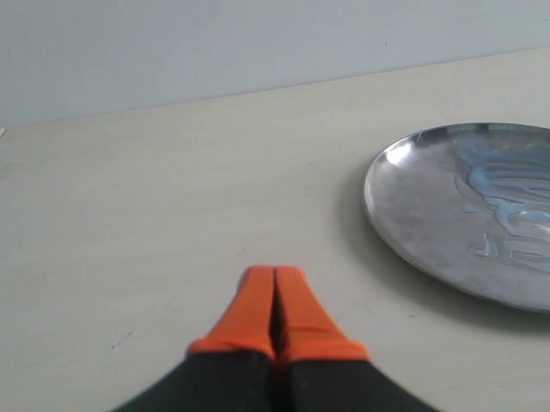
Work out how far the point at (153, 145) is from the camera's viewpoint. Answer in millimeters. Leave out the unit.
561
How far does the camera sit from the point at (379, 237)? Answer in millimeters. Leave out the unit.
373
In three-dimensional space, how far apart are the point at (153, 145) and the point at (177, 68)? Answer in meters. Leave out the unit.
0.141
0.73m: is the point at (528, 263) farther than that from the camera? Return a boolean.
false
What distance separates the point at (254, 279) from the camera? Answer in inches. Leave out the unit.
4.2
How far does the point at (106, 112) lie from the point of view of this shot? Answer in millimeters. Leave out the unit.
662
